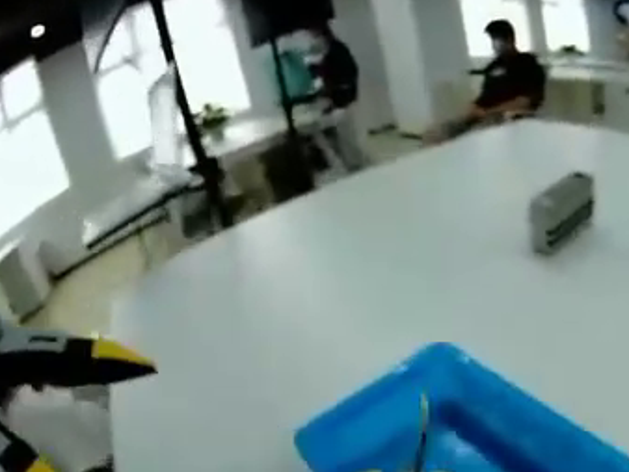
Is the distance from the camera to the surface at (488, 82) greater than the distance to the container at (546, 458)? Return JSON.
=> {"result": true}
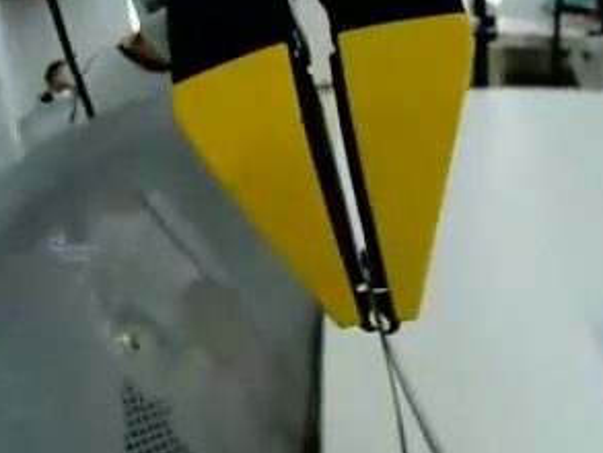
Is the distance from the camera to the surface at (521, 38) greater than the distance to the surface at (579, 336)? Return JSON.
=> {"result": true}
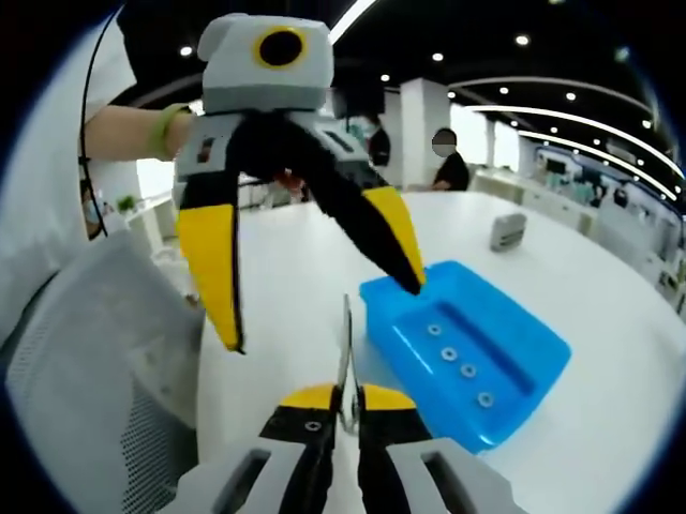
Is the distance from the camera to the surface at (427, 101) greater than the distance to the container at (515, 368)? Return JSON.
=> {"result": true}
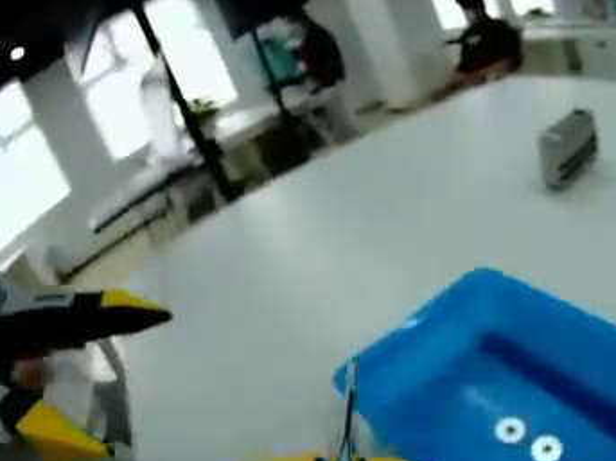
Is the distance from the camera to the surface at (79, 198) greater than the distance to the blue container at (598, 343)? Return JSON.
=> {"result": true}
